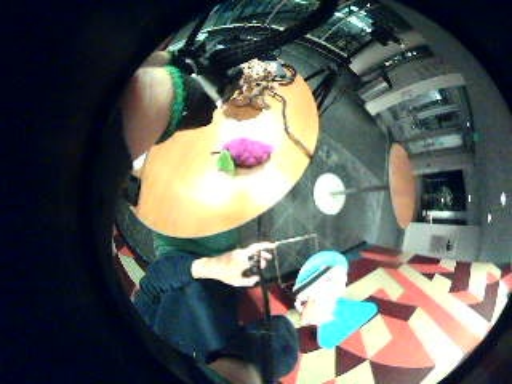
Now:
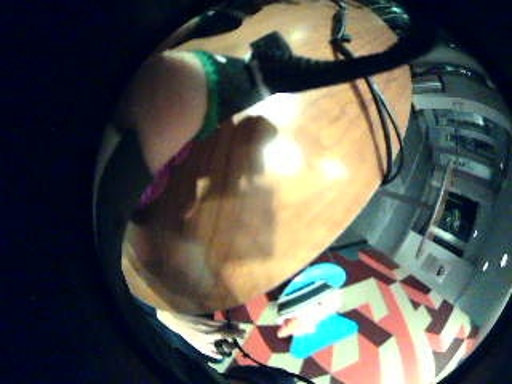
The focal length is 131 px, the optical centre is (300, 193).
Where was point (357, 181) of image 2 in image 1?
[299, 163]
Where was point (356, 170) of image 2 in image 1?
[298, 160]
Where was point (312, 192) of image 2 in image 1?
[286, 166]
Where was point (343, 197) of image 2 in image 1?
[296, 167]
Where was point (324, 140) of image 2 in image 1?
[286, 154]
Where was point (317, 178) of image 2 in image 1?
[287, 163]
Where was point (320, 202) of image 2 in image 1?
[289, 169]
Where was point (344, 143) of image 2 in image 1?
[292, 154]
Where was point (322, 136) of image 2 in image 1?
[285, 153]
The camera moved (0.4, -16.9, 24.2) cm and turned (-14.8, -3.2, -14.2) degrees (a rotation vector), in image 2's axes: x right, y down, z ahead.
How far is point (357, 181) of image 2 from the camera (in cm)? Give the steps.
Match in image 1: (299, 163)
Lens distortion: small
With the camera's turn undone = (299, 163) rotated by (14.8, 3.2, 14.2) degrees = (319, 126)
Disparity in y = 126 − 181 = -55 px
Pixels from centre = 126 − 193 = -67 px
Depth = (focal length × move down − pixels from centre × move ahead) ÷ disparity = (131 × (-16.9) − (-67) × 24.2) ÷ (-55) = (-2213.9 − (-1621.4)) ÷ (-55) = -592.5 ÷ (-55) = 10.8 cm
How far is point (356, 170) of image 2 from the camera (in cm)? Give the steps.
Match in image 1: (298, 160)
Lens distortion: small
With the camera's turn undone = (298, 160) rotated by (14.8, 3.2, 14.2) degrees = (319, 122)
Disparity in y = 122 − 170 = -48 px
Pixels from centre = 122 − 193 = -71 px
Depth = (focal length × move down − pixels from centre × move ahead) ÷ disparity = (131 × (-16.9) − (-71) × 24.2) ÷ (-48) = (-2213.9 − (-1718.2)) ÷ (-48) = -495.7 ÷ (-48) = 10.3 cm
